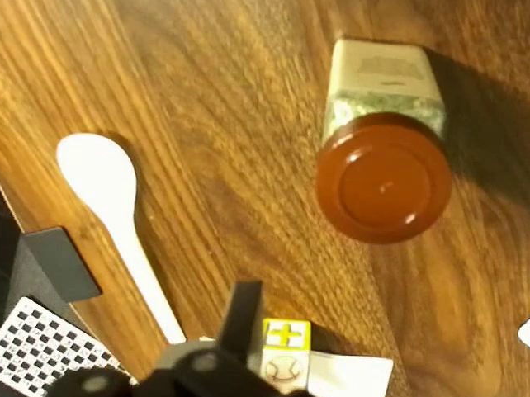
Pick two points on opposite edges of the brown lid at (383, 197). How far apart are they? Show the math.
True size ≈ 4.3 cm
Opposite edges: (383, 113), (383, 243)
Size in pixels = 243 − 113 = 130 px
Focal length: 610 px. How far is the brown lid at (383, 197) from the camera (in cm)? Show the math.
Distance from the camera = focal length × true size / size in pixels = 610 × 4.3 / 130 = 20.2 cm
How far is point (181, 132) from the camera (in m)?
0.309
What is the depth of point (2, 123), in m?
0.312
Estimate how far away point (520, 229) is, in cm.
32.8
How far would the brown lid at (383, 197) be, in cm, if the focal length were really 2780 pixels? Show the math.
Distance from the camera = focal length × true size / size in pixels = 2780 × 4.3 / 130 = 92.0 cm
